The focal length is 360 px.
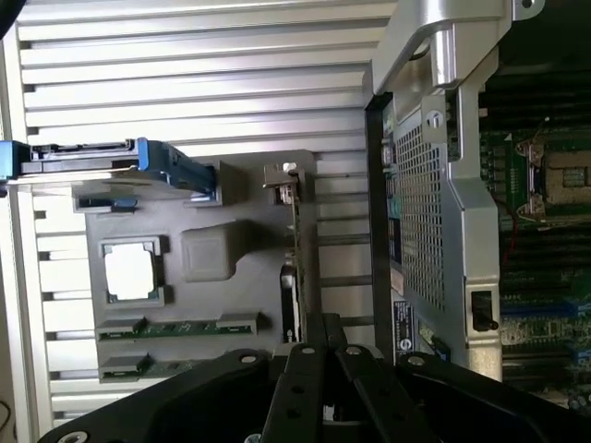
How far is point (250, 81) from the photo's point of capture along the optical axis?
1.123ft

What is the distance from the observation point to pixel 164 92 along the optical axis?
34.5cm

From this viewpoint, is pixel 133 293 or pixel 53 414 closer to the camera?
pixel 133 293

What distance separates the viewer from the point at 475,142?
7.25 inches

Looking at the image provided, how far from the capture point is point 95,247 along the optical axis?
34.2 cm

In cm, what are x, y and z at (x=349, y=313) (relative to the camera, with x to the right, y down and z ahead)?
(5.2, 8.4, 34.9)

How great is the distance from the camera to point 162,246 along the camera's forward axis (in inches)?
13.39

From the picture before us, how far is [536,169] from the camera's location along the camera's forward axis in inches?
12.41

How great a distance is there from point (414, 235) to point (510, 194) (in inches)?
5.06

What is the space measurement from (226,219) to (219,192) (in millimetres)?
46

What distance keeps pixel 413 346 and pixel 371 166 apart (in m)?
0.167

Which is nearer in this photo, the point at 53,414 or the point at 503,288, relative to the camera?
the point at 503,288

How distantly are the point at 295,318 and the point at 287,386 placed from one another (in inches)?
7.14

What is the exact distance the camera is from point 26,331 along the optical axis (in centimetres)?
35.6

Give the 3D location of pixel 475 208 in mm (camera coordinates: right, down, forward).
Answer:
(85, -8, 171)

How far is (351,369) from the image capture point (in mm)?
96

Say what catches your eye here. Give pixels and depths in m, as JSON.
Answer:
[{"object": "gpu", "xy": [297, 241], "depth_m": 0.263}, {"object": "processor", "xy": [129, 274], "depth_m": 0.328}, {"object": "case wall", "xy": [435, 185], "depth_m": 0.208}, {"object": "holder", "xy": [223, 197], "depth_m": 0.302}]
